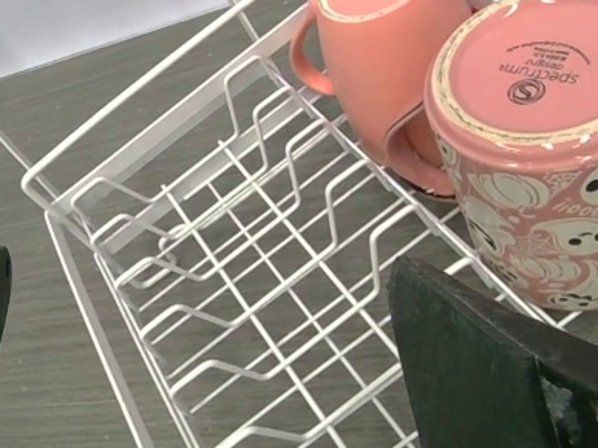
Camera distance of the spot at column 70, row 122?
~61.1 centimeters
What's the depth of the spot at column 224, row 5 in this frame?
~63.0 centimeters
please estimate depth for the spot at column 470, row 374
~11.0 centimeters
